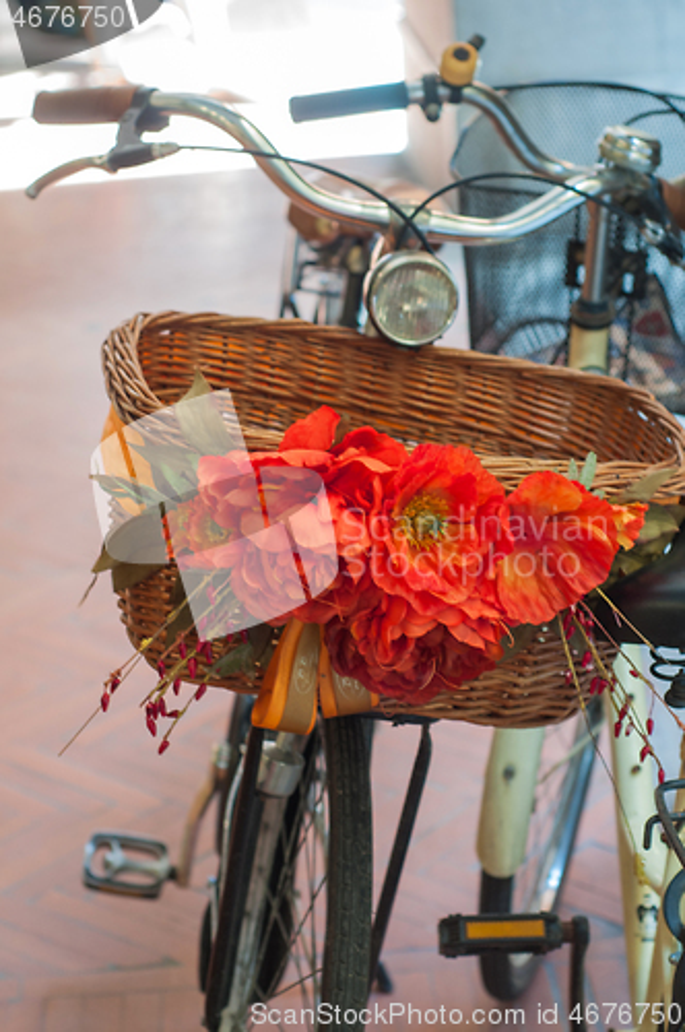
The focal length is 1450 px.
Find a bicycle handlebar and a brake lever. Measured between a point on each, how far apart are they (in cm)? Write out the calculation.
Bicycle handlebar: at (357, 207), depth: about 118.3 cm
Brake lever: at (122, 145), depth: about 121.1 cm
Offset in the image plane: about 20.5 cm
Depth offset = 121.1 - 118.3 = 2.8 cm
Total distance = sqrt(offset in the image plane^2 + depth offset^2) = sqrt(20.5^2 + 2.8^2) = 20.7 cm
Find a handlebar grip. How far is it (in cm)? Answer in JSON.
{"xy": [349, 102], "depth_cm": 133.9}
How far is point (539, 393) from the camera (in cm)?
123.3
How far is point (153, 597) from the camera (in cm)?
97.8
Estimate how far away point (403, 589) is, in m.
0.874
